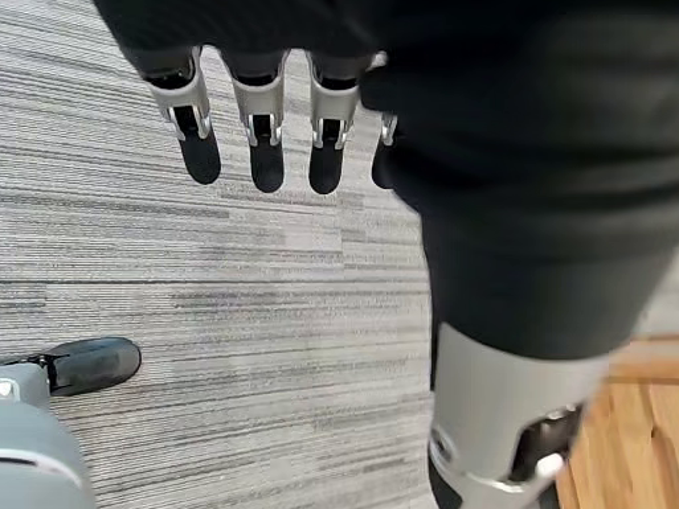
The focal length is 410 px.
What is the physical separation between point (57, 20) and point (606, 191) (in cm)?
75.1

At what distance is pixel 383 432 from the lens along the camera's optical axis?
2.267ft

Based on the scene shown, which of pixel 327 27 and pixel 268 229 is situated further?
pixel 268 229

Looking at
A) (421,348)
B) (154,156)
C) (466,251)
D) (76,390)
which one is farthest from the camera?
(421,348)

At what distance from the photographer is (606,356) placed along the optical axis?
72 mm

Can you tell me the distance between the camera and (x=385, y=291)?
74.8cm

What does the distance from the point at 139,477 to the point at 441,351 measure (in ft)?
1.900

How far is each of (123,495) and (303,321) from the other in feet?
1.090

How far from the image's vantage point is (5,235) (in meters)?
0.504

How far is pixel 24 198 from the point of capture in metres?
0.520

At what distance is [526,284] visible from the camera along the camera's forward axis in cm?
6.4

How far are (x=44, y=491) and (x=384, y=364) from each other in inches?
23.87

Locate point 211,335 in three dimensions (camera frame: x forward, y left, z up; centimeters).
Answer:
(59.1, 18.8, -11.9)

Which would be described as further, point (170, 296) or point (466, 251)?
point (170, 296)

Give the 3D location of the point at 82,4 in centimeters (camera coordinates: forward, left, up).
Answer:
(59.9, 37.2, 36.2)

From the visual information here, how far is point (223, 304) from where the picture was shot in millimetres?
607

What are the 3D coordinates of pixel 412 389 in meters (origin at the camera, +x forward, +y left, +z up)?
(0.734, -0.129, -0.243)

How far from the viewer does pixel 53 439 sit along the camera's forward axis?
182 mm

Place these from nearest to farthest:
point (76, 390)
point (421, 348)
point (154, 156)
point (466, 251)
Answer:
1. point (466, 251)
2. point (76, 390)
3. point (154, 156)
4. point (421, 348)

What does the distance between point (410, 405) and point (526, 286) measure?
0.720m

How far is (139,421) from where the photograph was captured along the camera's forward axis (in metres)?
0.529

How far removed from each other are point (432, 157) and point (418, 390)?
73.6 cm
